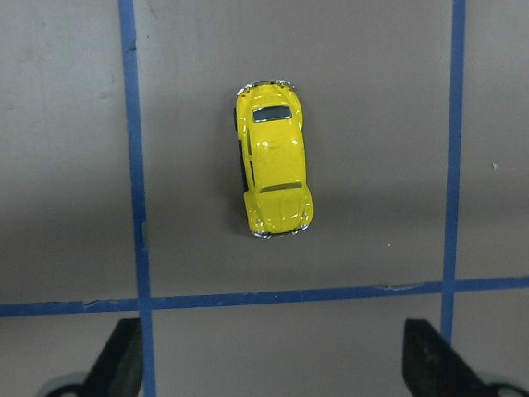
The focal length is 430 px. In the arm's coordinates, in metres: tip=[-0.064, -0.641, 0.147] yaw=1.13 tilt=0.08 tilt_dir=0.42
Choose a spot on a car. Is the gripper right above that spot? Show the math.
Car: at (268, 112)
Spot straight below the gripper: (239, 222)
Gap right in the image ≈ 0.018 m
Gap up in the image ≈ 0.079 m
Image right, in the arm's axes = (cos(yaw), sin(yaw)) = (cos(1.13), sin(1.13)) = (0.427, 0.904)
Image up, in the arm's axes = (-sin(yaw), cos(yaw)) = (-0.904, 0.427)
Move = gap right × image right + gap up × image up = 0.018 × (0.427, 0.904) + 0.079 × (-0.904, 0.427) = (-0.064, 0.050) m
Target = tip + move = (-0.064, -0.641) + (-0.064, 0.050) = (-0.128, -0.591) m
Length of the move = √((-0.064)² + 0.050²) = 0.081 m
Lined up (within 0.02 m)? 0.081 ≥ 0.02, so no
